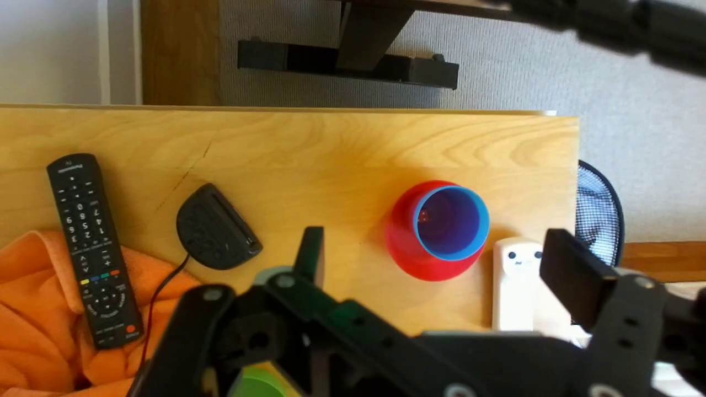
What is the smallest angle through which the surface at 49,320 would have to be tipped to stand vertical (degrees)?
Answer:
71 deg.
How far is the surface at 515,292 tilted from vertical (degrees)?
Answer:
76 deg.
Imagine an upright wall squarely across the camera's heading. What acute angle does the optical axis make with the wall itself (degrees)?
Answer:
8 deg.
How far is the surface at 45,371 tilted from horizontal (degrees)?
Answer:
65 deg.
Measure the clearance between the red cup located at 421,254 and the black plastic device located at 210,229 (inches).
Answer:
5.8 inches.
